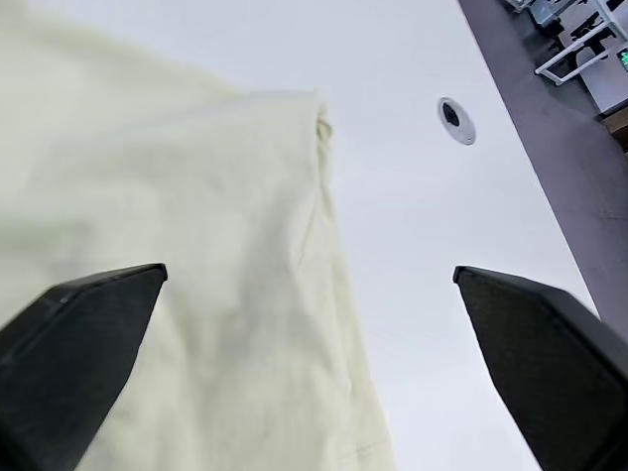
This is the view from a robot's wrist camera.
Q1. How far into the scene is the spot at 287,218, counting from the camera (centimeters)? A rough figure will do.
A1. 18 centimetres

Q2. How far into the scene is the spot at 211,411, counting from the camera (centimeters)? A rough figure will do.
A2. 12 centimetres

Q3. Which would the camera see as farther away: the spot at 280,162 or the spot at 502,363?
A3. The spot at 280,162

Q4. depth check: the spot at 76,446 vs the spot at 195,435, which is farther
A4. The spot at 195,435

Q5. Distance from the spot at 76,446 to the spot at 502,363 (centimeters)? A rough figure will do.
A5. 10 centimetres

Q6. What's the camera's distance to the spot at 306,173 (centimeters)? A rough figure will do.
A6. 20 centimetres

Q7. Judging from the image, how far is the spot at 195,435 from the spot at 287,218 (centimeters)? A rough figure will do.
A7. 11 centimetres

Q8. Measure how far the spot at 211,411 and the spot at 280,162 are from each other. (in centimeters) A rough figure will do.
A8. 14 centimetres

